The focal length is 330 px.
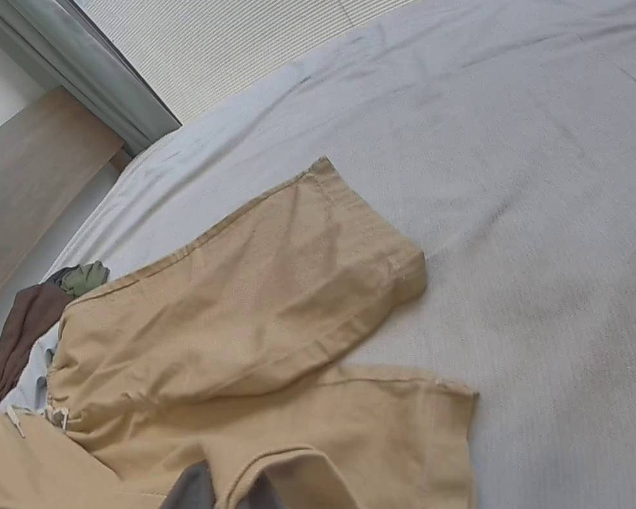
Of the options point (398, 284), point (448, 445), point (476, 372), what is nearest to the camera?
point (448, 445)

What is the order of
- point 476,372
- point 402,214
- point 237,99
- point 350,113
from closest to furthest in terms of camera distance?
1. point 476,372
2. point 402,214
3. point 350,113
4. point 237,99

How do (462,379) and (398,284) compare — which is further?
(398,284)

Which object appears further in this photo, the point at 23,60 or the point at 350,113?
the point at 23,60

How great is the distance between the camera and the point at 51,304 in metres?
0.462

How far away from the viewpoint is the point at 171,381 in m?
0.235

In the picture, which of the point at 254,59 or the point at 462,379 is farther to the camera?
the point at 254,59

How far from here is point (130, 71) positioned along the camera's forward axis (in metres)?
1.149

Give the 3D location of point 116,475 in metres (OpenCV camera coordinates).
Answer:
(-0.149, 0.176, 0.196)

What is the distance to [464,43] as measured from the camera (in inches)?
18.89

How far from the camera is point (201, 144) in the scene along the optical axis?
81.9cm

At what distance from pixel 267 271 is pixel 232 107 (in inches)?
31.60

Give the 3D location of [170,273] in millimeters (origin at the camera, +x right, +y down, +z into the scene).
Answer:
(-183, 22, 391)

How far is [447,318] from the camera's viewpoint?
0.679ft

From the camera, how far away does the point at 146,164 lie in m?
1.050

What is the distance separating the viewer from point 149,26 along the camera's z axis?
1.049m

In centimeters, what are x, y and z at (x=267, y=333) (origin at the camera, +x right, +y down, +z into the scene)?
(-3.5, 5.7, 23.8)

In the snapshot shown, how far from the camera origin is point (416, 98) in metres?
0.425

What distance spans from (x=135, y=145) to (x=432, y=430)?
151.2 centimetres

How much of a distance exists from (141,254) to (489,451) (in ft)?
1.790

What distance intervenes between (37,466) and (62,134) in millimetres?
1319

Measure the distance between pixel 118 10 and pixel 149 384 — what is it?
144.1cm

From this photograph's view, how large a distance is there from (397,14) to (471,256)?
0.863 m
